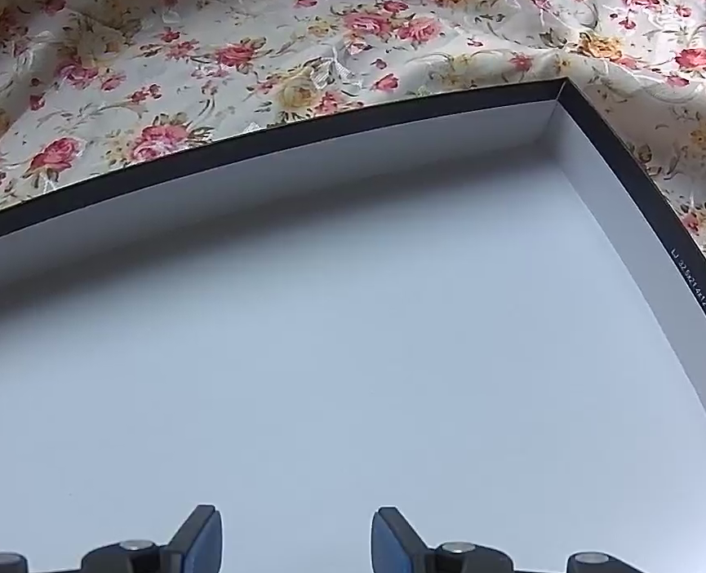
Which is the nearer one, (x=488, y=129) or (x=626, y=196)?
(x=626, y=196)

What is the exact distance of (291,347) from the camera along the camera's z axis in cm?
22.2

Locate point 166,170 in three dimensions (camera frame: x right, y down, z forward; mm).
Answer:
(-69, -45, 218)

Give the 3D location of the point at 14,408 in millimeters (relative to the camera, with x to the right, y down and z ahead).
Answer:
(-125, 43, 198)

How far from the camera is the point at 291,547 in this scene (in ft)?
0.604

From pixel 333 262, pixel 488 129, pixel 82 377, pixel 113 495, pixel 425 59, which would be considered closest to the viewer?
pixel 113 495

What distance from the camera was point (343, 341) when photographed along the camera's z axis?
0.226 metres

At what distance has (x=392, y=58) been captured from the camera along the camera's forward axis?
12.69 inches

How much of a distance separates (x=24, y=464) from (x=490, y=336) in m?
0.182

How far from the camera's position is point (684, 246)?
0.728 ft

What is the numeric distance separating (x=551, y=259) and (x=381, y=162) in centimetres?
8.4

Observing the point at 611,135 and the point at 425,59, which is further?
the point at 425,59

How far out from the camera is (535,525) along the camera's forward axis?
0.195 m

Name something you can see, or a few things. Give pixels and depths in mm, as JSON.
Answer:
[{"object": "shallow dark box", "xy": [684, 261], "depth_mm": 224}]

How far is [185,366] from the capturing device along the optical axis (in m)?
0.214

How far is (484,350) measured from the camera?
22.9cm

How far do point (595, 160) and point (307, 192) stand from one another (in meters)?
0.131

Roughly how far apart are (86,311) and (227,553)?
108 mm
